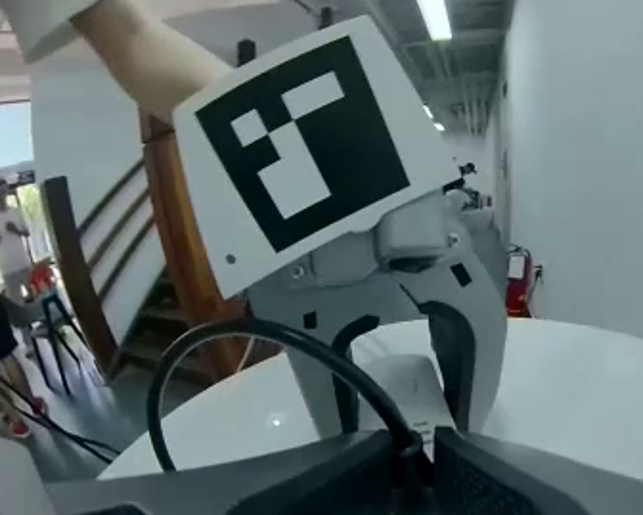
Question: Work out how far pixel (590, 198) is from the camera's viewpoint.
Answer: Maybe 59.7 cm.

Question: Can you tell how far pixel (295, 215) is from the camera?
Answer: Pixel (295, 215) sits about 9.6 cm away.

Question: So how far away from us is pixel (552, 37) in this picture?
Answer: Roughly 78.7 cm from the viewpoint.

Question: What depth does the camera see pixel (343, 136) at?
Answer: Approximately 8.9 cm.

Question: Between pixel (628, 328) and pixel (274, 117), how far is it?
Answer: Best guess: 72.4 cm.

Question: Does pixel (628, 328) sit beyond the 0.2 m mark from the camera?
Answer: Yep

